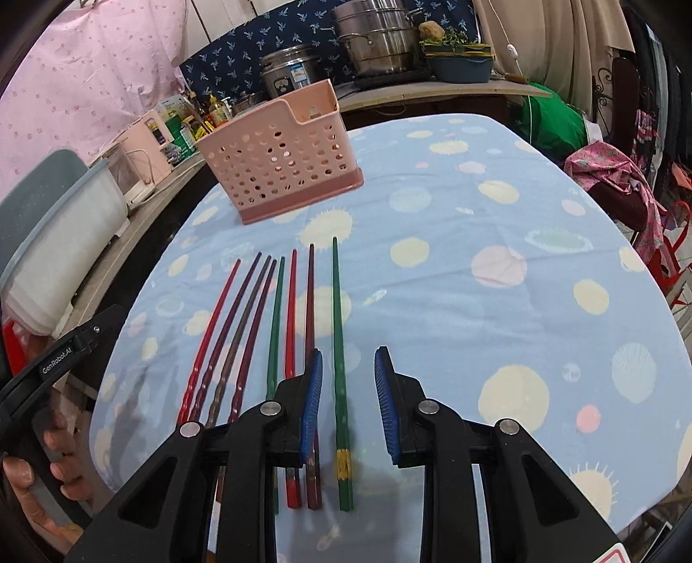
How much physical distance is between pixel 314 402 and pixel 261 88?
146.1 centimetres

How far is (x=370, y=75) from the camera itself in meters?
0.712

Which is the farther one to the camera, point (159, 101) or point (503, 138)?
point (159, 101)

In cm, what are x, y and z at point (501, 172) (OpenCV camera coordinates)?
(19.0, -14.6, 26.8)

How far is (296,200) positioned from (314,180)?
1.44 inches

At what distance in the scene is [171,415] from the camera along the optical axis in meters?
0.192

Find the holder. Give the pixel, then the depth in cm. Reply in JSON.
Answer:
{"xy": [281, 156], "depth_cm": 28.8}

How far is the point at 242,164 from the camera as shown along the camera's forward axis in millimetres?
293

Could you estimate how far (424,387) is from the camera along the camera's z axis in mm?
155

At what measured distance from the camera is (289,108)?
243 mm

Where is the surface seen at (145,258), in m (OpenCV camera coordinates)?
(-0.607, -0.098, 0.632)

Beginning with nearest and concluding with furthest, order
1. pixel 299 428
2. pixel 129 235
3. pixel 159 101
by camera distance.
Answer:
1. pixel 299 428
2. pixel 129 235
3. pixel 159 101

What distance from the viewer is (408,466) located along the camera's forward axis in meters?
0.065

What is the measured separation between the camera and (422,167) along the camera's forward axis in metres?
0.318

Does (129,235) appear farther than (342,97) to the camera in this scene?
No

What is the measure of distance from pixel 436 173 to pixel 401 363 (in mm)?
247

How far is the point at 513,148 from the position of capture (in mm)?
305

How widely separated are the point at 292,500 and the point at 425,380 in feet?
0.379
